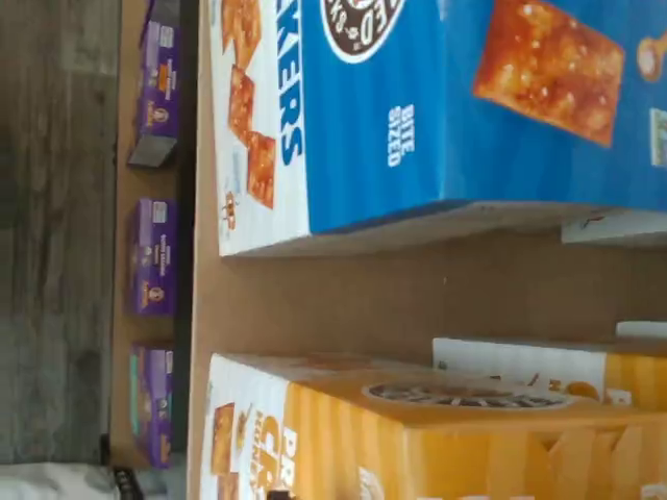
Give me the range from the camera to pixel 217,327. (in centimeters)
31.6 centimeters.

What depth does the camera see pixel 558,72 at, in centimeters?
13.1 centimeters.

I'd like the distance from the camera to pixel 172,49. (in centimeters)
77.1 centimeters.

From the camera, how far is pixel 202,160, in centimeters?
32.3 centimeters.

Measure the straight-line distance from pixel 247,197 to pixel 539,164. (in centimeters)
15.8 centimeters.

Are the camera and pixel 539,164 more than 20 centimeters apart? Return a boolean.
False

